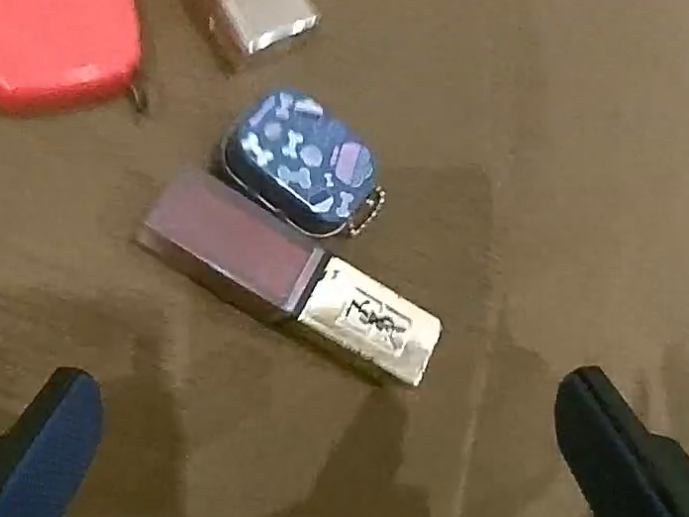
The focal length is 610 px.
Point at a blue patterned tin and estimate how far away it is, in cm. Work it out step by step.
Position in the image: (301, 164)
Edges: (274, 215), (336, 118)
Size in pixels = √((336 - 274)² + (215 - 118)²) = 115 px
True size ≈ 2.8 cm
Distance from the camera = focal length · true size / size in pixels = 610 · 2.8 / 115 = 14.9 cm
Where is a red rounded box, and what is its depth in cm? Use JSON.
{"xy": [60, 34], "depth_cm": 13.5}
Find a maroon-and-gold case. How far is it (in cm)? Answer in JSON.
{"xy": [291, 291], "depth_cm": 14.0}
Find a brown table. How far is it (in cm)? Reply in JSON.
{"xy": [583, 88], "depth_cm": 22.5}
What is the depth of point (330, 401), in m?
0.154
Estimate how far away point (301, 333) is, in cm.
14.7
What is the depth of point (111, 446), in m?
0.130
